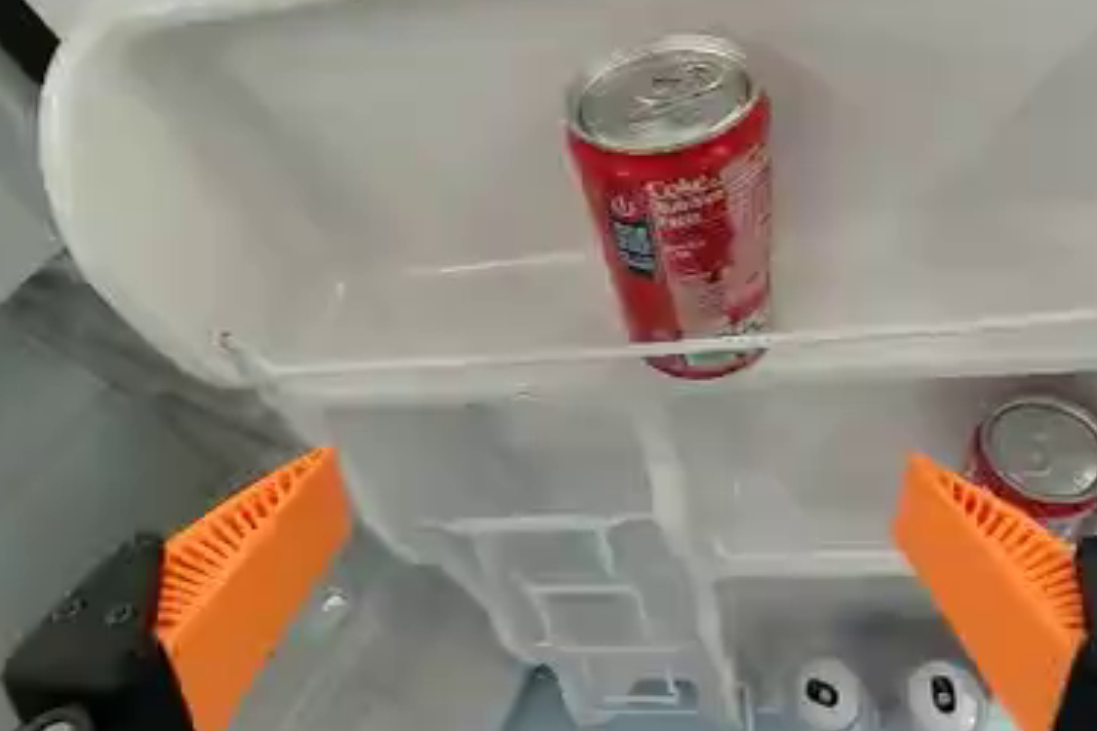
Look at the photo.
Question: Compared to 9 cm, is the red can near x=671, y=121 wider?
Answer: nope

